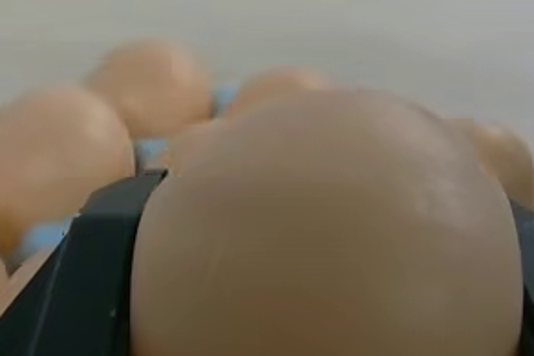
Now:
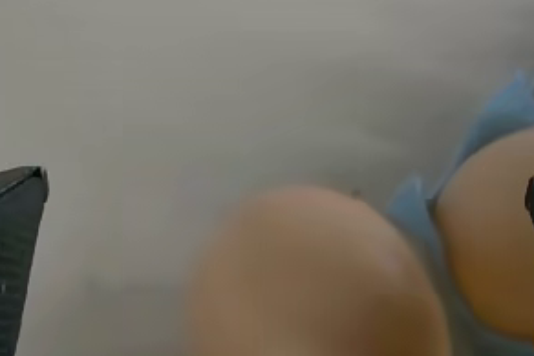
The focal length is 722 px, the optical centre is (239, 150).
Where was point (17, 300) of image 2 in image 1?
on the gripper
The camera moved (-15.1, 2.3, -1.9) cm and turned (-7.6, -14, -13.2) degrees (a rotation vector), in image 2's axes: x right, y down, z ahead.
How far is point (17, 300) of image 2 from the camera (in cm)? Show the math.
Same point in image 1: it moves with the camera, so can't triangulate
Estimated depth ≈ 9.1 cm
